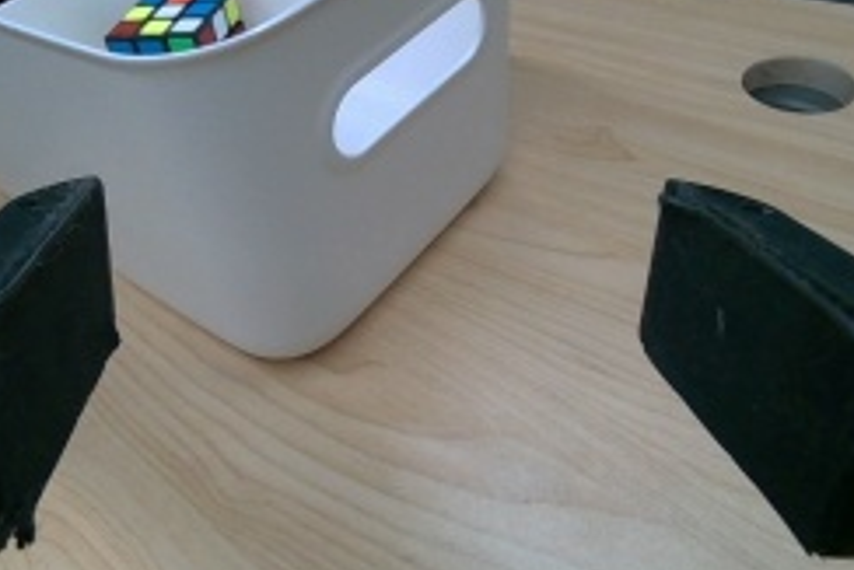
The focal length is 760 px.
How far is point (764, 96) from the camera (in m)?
0.398
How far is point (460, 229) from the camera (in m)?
0.344
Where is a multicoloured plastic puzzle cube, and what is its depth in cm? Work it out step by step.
Position in the image: (180, 15)
Opposite edges: (118, 27), (240, 12)
Apparent size = √((240 - 118)² + (27 - 12)²) = 123 px
Real size ≈ 6.8 cm
Distance from the camera = focal length · real size / apparent size = 760 · 6.8 / 123 = 42.0 cm
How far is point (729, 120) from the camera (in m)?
0.365
